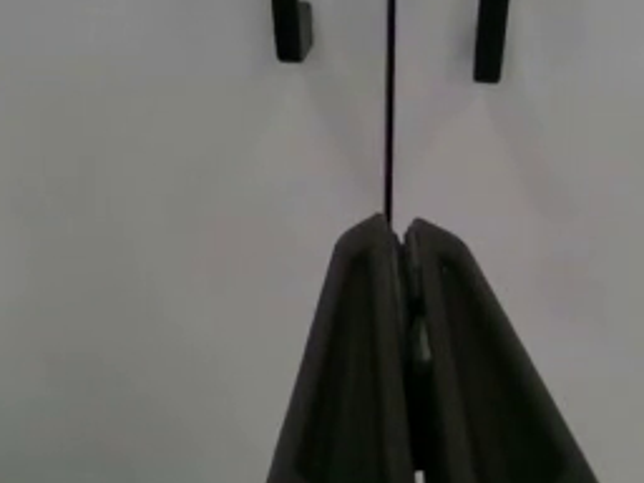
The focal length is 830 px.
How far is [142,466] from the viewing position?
53.5 centimetres

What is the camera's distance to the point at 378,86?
0.333 m

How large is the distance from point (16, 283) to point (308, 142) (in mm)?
201

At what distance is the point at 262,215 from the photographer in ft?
1.270

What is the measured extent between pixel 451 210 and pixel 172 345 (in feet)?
0.611

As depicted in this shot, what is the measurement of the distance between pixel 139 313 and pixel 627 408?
0.865 feet

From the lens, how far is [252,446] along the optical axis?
1.630 feet

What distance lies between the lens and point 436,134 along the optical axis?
337 mm

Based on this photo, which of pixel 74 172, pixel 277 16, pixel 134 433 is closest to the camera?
pixel 277 16

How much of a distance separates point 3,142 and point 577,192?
267 millimetres

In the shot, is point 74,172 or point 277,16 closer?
point 277,16

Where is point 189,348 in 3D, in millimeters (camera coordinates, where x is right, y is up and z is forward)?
(-73, -61, 455)

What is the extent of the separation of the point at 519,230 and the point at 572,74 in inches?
3.02

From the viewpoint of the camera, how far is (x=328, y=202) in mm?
373

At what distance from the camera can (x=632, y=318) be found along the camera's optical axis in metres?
0.374

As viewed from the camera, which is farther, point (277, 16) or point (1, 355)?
point (1, 355)

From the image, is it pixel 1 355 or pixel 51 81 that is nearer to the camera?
pixel 51 81

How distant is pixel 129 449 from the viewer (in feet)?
1.727

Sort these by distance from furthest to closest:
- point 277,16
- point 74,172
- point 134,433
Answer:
point 134,433
point 74,172
point 277,16

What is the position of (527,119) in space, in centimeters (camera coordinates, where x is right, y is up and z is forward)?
(8.3, 4.8, 32.5)

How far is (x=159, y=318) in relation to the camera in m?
0.447

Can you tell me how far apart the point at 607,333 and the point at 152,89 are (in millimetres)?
239

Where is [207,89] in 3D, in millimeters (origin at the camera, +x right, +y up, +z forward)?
(-48, 64, 351)
